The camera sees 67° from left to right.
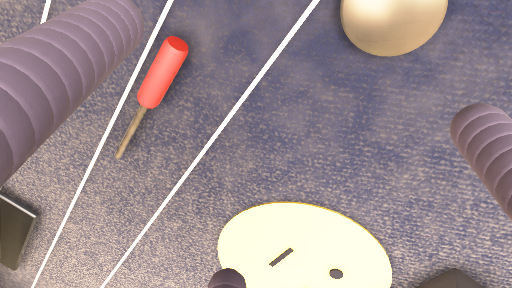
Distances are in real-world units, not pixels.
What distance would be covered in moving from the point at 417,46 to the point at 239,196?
0.974 feet

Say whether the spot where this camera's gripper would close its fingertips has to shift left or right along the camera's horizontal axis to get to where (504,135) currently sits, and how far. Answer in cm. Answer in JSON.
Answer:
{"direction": "right", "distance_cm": 6.0}

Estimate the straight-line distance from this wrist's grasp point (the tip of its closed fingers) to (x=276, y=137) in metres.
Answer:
0.328

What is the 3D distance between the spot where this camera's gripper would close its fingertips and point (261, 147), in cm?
34.2

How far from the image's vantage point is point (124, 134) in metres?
0.527

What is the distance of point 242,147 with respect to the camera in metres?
0.490

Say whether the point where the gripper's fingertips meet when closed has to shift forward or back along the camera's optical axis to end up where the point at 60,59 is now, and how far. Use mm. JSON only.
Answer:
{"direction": "back", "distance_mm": 70}

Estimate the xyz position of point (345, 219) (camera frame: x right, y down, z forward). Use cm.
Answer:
(11.6, 9.8, 50.7)

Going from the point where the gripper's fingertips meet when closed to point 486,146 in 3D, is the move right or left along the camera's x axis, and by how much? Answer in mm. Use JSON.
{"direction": "right", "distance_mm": 56}

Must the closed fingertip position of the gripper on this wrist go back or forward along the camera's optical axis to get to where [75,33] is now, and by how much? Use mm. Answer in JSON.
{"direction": "back", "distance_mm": 62}

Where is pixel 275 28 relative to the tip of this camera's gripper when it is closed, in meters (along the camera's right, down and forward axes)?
(0.013, -0.120, 0.253)

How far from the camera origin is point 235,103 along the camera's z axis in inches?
17.95

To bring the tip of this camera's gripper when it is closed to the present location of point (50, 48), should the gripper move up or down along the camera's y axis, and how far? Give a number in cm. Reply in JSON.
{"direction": "up", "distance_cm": 2.1}

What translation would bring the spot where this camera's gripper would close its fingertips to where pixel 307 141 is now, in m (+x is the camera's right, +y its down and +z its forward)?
(0.054, -0.007, 0.320)

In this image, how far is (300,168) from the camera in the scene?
486 millimetres

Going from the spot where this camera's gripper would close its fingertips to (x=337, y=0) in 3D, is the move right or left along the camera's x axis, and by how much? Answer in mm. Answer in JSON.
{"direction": "right", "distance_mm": 70}

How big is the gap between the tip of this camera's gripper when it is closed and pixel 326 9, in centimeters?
27.3

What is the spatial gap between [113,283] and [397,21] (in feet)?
2.248

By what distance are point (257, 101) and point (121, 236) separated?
1.229ft

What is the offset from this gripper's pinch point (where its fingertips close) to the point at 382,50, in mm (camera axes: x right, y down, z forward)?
(112, -91, 225)
